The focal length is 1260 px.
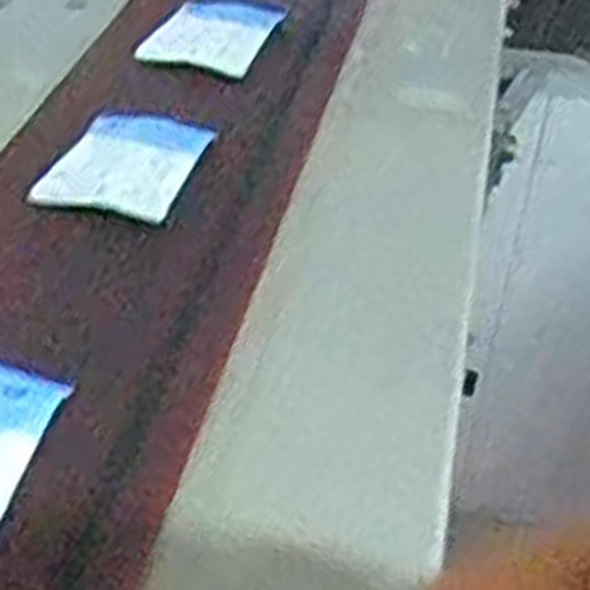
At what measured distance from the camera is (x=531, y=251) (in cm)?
147.0

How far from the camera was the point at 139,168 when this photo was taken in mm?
795

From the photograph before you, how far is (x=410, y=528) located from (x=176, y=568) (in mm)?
346

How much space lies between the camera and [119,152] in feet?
2.654

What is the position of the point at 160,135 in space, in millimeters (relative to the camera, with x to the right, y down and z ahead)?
(-91, -109, 855)

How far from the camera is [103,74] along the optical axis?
96.7 centimetres

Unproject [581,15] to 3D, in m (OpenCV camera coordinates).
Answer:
(0.318, -0.315, 1.475)

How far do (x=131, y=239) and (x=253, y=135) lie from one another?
0.214 metres

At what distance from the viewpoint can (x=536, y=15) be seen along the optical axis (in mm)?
1534

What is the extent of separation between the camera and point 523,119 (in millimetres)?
1388

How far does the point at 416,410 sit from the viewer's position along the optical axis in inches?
34.12

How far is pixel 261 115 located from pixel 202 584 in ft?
1.694

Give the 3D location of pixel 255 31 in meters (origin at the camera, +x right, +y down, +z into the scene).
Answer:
(-0.032, -0.210, 1.008)

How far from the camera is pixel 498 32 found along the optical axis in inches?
45.26

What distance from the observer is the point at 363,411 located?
2.792 feet
